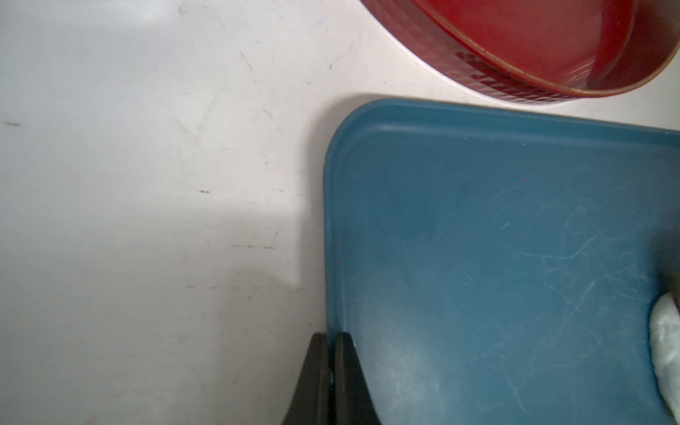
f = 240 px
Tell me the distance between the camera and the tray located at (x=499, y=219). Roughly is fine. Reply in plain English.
The tray located at (x=499, y=219) appears at a camera distance of 0.12 metres.
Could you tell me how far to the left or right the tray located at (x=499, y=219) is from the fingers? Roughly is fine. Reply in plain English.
Seen from the wrist camera, the tray located at (x=499, y=219) is offset from the fingertips by 0.08 metres to the right.
